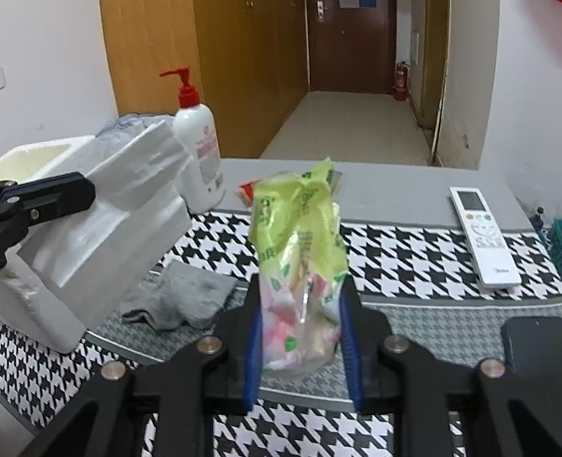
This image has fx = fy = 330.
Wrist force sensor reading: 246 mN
What's the distance to the white foam box at pixel column 37, row 315 from the camera position? No need to be exact. Write numbers in words.
Answer: two hundred twenty-eight millimetres
Is the spot at column 374, row 69 at a shallower depth than the houndstooth mat at pixel column 407, row 257?
Answer: no
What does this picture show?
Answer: It shows a black gripper holding a green, white and pink plastic packet over a table with a patterned cloth and several household items.
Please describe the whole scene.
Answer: A black gripper holds a crumpled, colorful plastic packet above a table covered with a black and white patterned cloth. Around it are a white box, a white pump bottle with a red top, a grey cloth and a white remote. Behind the table, a passage with wooden panels leads to a dark door.
depth from camera for the point at pixel column 541, row 352
No need to be exact. Write numbers in words.
Answer: two hundred five millimetres
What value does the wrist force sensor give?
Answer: 246 mN
